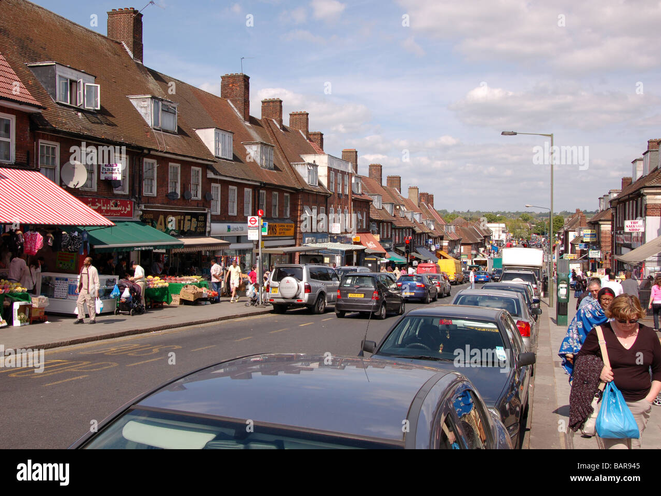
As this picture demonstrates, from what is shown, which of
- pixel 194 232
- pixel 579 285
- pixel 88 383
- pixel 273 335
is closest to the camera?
pixel 88 383

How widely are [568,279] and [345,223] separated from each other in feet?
97.9

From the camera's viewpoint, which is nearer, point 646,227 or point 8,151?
point 8,151

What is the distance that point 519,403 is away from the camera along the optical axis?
6.38 metres

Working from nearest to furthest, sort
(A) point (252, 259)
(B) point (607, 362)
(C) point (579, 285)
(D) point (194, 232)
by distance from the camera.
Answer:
1. (B) point (607, 362)
2. (D) point (194, 232)
3. (A) point (252, 259)
4. (C) point (579, 285)

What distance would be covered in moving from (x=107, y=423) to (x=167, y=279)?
66.6ft

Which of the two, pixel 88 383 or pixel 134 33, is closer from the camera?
pixel 88 383

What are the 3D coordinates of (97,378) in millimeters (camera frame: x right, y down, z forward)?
(-3896, 2175, 9188)

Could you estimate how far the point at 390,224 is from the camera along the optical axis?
6315 centimetres

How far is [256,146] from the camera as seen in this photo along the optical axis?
34451mm

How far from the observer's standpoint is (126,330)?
14542mm

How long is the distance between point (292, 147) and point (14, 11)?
2313 cm

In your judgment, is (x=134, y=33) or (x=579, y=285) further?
(x=579, y=285)

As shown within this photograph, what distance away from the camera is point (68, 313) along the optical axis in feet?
55.7

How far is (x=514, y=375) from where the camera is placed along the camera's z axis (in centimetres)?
655

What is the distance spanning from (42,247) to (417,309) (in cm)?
1480

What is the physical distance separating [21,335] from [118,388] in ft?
20.9

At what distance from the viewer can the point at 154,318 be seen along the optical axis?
17260mm

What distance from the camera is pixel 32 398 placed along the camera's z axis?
7769 millimetres

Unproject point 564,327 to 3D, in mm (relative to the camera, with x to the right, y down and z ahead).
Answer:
(7795, 2643, 18405)

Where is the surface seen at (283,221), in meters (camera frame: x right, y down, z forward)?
(-3.14, -1.76, 36.77)

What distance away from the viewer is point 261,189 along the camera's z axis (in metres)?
33.4

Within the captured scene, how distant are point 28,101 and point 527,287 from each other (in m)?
16.4
